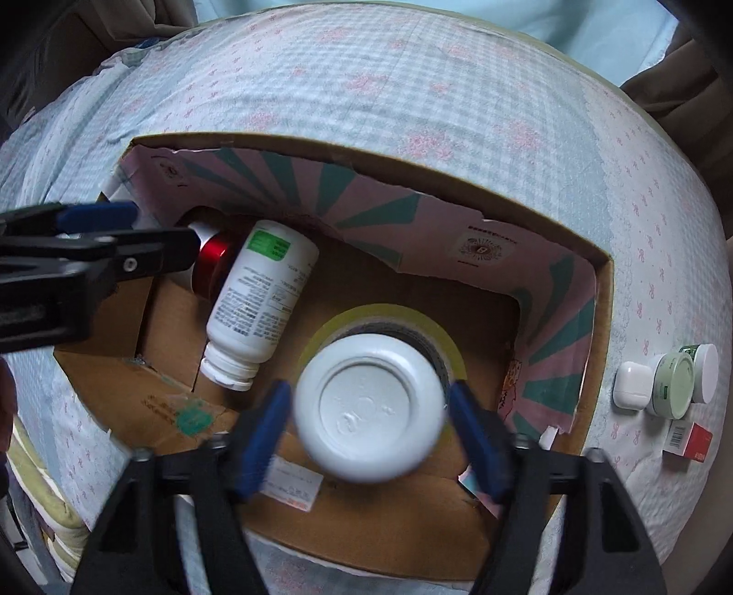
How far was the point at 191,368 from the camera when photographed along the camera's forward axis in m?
0.184

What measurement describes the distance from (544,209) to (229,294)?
0.806 ft

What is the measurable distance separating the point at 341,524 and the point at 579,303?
153 millimetres

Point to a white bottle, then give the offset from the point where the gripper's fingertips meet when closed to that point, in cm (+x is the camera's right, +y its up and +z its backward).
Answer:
(371, 408), offset (0.1, -0.3, 1.8)

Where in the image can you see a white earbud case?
(632, 382)

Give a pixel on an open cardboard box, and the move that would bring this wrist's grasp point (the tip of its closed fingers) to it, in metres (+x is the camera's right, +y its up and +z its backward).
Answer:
(600, 311), offset (0.102, 0.037, 0.039)

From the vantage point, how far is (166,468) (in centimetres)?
5.8

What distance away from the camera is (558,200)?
0.621 feet

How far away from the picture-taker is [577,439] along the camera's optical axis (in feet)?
0.269

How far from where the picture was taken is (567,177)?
192 mm

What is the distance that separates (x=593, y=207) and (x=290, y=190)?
26.4 cm

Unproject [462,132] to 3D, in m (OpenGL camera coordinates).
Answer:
(0.086, 0.161, -0.201)

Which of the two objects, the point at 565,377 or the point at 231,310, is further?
the point at 231,310

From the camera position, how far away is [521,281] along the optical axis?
0.148 metres

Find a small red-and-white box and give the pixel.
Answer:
(687, 440)

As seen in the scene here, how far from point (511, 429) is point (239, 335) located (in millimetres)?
165

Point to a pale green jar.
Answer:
(674, 385)

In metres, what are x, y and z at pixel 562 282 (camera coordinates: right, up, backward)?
(0.103, 0.016, -0.119)

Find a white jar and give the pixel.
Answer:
[706, 371]

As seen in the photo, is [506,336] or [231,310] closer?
[231,310]

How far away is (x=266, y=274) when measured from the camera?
0.489 feet

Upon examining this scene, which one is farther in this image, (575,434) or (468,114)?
(468,114)

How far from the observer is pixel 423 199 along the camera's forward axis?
108 millimetres
